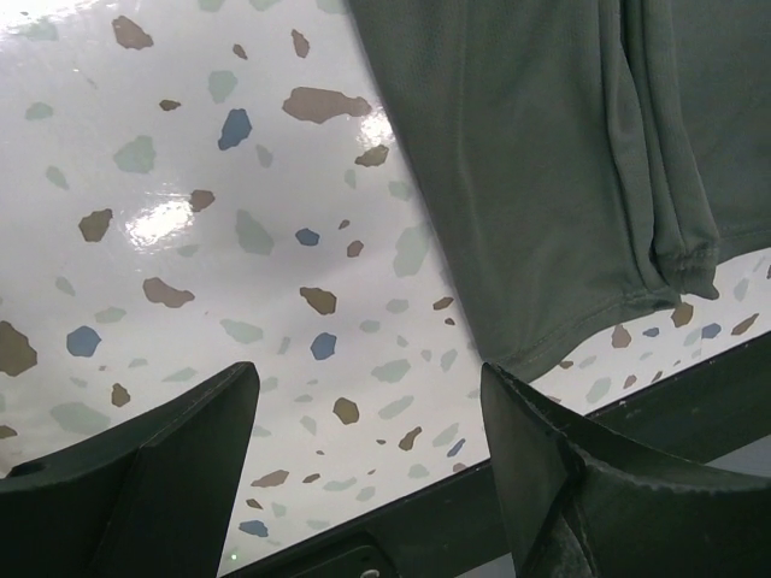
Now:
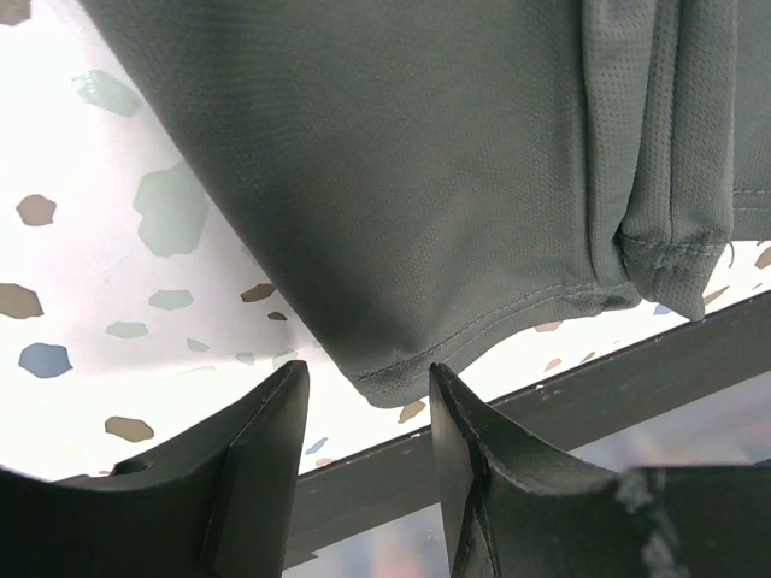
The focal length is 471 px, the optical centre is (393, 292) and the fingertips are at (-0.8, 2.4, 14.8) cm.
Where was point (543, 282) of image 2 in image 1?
[610, 291]
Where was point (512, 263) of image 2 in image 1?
[588, 276]
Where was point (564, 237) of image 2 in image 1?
[618, 255]
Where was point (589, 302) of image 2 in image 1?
[644, 305]
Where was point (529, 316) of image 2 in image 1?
[603, 318]
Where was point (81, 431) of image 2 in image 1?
[320, 409]
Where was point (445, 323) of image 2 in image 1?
[546, 323]
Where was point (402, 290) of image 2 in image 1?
[520, 298]
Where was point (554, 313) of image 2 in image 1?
[620, 315]
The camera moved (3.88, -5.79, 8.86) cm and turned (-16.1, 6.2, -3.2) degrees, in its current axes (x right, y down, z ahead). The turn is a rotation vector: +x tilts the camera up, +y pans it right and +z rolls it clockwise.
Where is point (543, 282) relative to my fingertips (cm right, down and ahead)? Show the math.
Same point in image 1: (610, 291)
Lens distortion: small
With the camera's turn undone = (610, 291) rotated by (16.1, -6.2, 3.2) degrees = (561, 169)
Parallax in y = 169 - 282 = -113 px
Pixels from centre = 169 - 292 = -123 px
Depth = (focal length × move down - pixels from centre × move ahead) / parallax = (471 × (-5.79) - (-123) × 8.86) / (-113) = (-2727.09 - (-1089.78)) / (-113) = -1637.31 / (-113) = 14.5 cm
Right of the camera = (x - centre x) × depth / focal length = (543 - 393) × 14.5 / 471 = 4.6 cm
Down from the camera = (y - centre y) × depth / focal length = (282 - 292) × 14.5 / 471 = -0.3 cm
Offset = (right, down, depth) - fingertips = (4.6, -0.3, 14.5) - (-0.8, 2.4, 14.8) = (5.4, -2.7, -0.3) cm
Between the fingers? no
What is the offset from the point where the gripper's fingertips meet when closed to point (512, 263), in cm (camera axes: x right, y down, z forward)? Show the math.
Same point in image 1: (588, 276)
Lens distortion: small
With the camera's turn undone = (588, 276) rotated by (16.1, -6.2, 3.2) degrees = (542, 152)
Parallax in y = 152 - 263 = -111 px
Pixels from centre = 152 - 292 = -140 px
Depth = (focal length × move down - pixels from centre × move ahead) / parallax = (471 × (-5.79) - (-140) × 8.86) / (-111) = (-2727.09 - (-1240.4)) / (-111) = -1486.69 / (-111) = 13.4 cm
Right of the camera = (x - centre x) × depth / focal length = (512 - 393) × 13.4 / 471 = 3.4 cm
Down from the camera = (y - centre y) × depth / focal length = (263 - 292) × 13.4 / 471 = -0.8 cm
Offset = (right, down, depth) - fingertips = (3.4, -0.8, 13.4) - (-0.8, 2.4, 14.8) = (4.2, -3.2, -1.4) cm
Between the fingers? no
